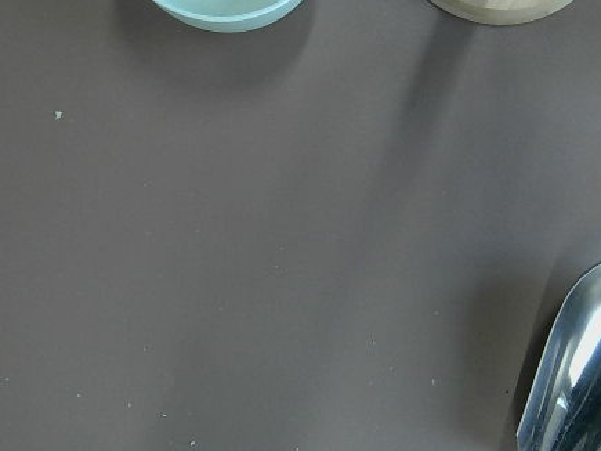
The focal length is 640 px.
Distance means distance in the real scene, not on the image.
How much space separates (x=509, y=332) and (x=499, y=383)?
0.105ft

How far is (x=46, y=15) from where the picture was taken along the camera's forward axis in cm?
44.4

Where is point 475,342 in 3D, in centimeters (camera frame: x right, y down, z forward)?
(11.0, 7.3, 39.6)

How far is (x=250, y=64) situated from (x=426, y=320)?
20.5cm

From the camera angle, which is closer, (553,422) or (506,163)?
(553,422)

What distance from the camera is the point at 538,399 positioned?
36.6 centimetres

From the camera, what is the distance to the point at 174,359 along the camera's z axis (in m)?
0.403

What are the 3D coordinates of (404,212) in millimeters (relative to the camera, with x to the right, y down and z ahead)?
(67, -8, 411)

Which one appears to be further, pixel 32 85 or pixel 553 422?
pixel 32 85

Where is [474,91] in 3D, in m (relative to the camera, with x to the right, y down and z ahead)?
(0.116, -0.089, 0.422)

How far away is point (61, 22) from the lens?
0.443m

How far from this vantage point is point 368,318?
40.1 centimetres

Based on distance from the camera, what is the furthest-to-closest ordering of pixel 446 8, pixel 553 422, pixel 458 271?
pixel 446 8, pixel 458 271, pixel 553 422

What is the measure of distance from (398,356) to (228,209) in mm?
143

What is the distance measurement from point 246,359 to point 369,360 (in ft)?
0.252

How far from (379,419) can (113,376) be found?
0.548 feet

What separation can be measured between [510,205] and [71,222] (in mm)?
285

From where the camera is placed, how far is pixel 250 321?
404 mm

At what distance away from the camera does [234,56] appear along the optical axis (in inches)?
17.07

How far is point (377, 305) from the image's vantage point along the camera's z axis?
40.2cm

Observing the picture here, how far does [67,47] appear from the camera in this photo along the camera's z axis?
0.440 metres

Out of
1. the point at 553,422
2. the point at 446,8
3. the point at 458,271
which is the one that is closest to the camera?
the point at 553,422
